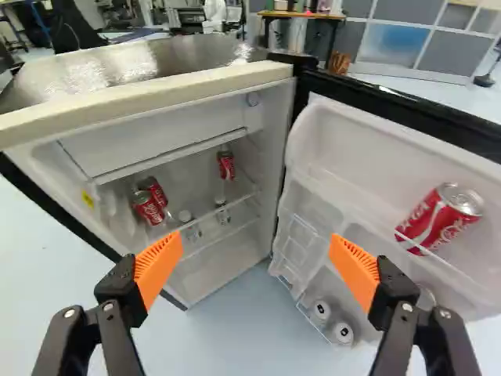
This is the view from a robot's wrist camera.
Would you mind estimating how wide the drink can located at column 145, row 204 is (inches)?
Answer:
Best guess: 2.3 inches.
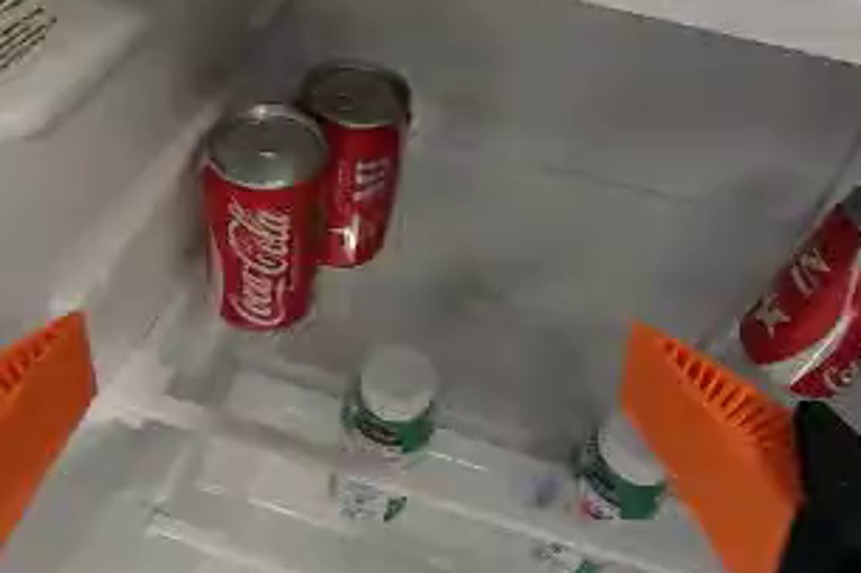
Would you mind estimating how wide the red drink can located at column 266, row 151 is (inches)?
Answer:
Best guess: 2.0 inches.
